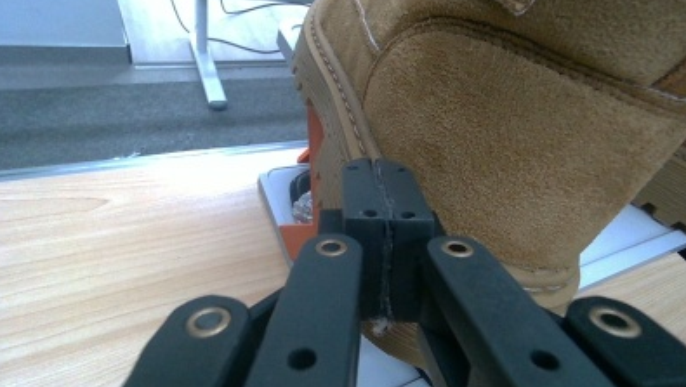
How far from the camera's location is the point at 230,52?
5.543 ft

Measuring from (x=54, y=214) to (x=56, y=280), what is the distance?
0.215ft

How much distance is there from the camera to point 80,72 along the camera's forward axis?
135.8 centimetres

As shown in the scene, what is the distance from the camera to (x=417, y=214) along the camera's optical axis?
8.8 centimetres

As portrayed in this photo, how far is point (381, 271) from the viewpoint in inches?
3.48

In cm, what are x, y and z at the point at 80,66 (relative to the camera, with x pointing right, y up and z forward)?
(-95.2, 46.0, 137.5)

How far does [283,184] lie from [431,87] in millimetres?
277

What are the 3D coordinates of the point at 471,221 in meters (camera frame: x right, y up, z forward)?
(0.048, -0.010, 0.140)

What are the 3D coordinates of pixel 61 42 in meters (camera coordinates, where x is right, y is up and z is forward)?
(-0.975, 0.524, 1.315)

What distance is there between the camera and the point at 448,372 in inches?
2.85

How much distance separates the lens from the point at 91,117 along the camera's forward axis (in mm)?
1235

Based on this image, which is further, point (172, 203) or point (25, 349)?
point (172, 203)

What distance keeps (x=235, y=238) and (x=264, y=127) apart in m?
1.133

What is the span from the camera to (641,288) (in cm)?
44.4

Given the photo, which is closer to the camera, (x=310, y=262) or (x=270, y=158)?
(x=310, y=262)

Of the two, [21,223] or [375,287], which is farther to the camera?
[21,223]

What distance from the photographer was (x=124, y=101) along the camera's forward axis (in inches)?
51.94

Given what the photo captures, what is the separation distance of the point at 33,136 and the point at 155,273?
1.148m

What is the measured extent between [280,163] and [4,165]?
1.061 metres

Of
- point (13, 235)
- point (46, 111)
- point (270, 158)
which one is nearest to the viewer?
point (13, 235)

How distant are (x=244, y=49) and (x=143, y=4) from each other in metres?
0.509

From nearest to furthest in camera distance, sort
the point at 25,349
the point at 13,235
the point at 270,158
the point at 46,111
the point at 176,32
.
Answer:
the point at 25,349, the point at 13,235, the point at 270,158, the point at 46,111, the point at 176,32

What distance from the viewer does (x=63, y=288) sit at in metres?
0.283
